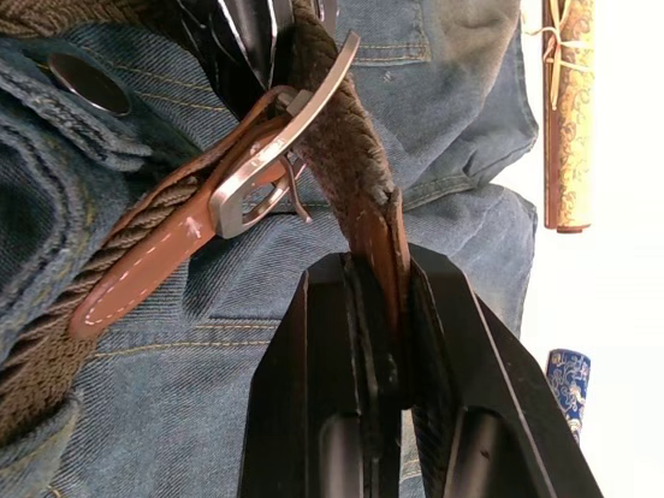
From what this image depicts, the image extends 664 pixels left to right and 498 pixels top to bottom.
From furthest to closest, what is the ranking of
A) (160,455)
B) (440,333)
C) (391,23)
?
(391,23) → (160,455) → (440,333)

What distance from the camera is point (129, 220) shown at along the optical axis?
76 millimetres

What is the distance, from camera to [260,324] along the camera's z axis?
0.617ft

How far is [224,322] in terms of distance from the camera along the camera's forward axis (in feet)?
0.57

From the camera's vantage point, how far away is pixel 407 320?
75mm

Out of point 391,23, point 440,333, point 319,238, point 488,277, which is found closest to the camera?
point 440,333

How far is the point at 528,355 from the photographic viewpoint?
6.6 cm

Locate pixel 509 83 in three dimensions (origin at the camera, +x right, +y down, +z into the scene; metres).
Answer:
(0.145, -0.135, 0.386)

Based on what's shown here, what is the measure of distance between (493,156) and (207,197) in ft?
1.00

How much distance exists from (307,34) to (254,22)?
1.1cm

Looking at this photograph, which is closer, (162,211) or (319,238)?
(162,211)

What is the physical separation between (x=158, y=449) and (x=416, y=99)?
0.20 m

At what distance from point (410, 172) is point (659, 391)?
0.49 metres

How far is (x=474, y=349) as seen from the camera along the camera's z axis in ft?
0.21

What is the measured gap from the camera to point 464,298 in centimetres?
7.0

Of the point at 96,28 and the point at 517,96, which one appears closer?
the point at 96,28

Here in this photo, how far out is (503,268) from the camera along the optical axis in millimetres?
389

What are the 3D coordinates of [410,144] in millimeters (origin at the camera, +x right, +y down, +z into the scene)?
(40, -53, 242)

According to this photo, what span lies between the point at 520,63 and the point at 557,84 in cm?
11.3

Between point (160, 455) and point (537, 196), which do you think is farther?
point (537, 196)

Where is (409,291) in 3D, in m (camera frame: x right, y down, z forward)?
(0.012, 0.007, 0.076)

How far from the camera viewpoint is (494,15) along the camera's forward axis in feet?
1.04

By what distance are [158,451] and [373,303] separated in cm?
12.3
